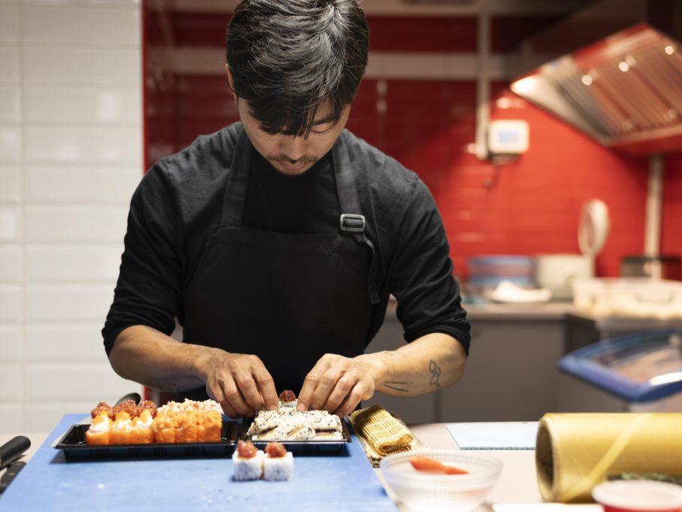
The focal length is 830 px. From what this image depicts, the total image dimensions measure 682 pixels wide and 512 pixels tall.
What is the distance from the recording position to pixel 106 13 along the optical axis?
2.75m

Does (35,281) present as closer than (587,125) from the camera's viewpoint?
Yes

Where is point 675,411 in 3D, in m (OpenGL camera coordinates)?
(1.31, -0.61, -3.25)

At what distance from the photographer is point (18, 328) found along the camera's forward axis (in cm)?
274

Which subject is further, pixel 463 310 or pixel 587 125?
pixel 587 125

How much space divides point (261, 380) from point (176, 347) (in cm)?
30

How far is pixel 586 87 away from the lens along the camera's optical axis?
4.71 m

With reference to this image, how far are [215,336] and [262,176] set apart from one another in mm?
392

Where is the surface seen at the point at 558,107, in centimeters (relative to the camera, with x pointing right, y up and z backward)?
(133, 91, -507)

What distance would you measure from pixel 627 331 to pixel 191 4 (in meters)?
3.06

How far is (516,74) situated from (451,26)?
0.50 m

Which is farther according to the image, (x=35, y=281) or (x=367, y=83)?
(x=367, y=83)

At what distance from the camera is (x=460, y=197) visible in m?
5.13

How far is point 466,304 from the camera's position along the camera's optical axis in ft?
14.5

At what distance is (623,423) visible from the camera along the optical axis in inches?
49.2

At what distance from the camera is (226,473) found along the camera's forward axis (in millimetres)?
1294

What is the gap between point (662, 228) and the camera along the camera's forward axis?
5.13 metres

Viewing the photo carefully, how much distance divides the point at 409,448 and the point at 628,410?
2.00 meters

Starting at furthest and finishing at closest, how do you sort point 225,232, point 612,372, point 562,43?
point 562,43 → point 612,372 → point 225,232

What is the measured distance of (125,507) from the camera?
1136 mm

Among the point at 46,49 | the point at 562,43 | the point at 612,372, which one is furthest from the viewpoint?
the point at 562,43

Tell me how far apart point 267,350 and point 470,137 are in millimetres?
3480

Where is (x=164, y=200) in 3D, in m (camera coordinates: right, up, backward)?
(-0.41, 0.13, -1.93)
